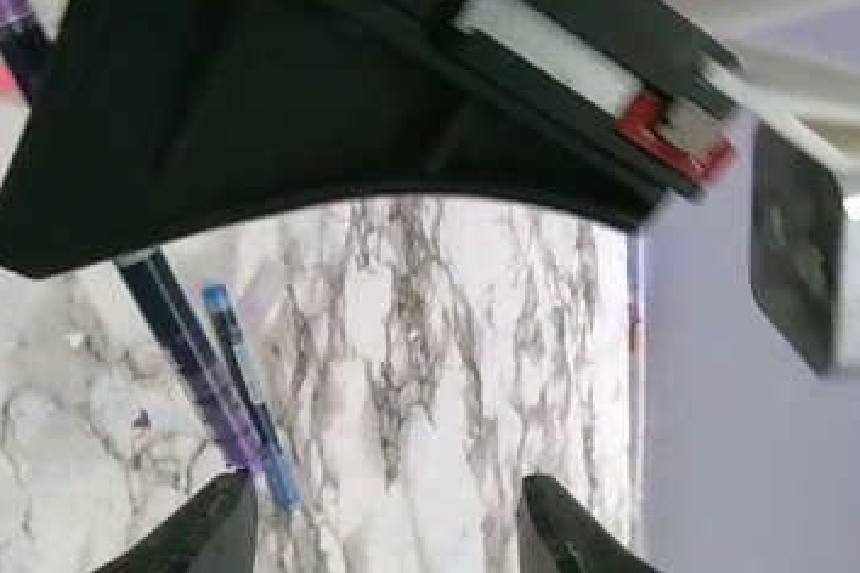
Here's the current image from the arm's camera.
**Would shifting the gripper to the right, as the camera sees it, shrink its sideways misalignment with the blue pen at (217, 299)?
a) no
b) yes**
a

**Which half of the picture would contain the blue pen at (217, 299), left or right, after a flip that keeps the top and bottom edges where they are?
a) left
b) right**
b

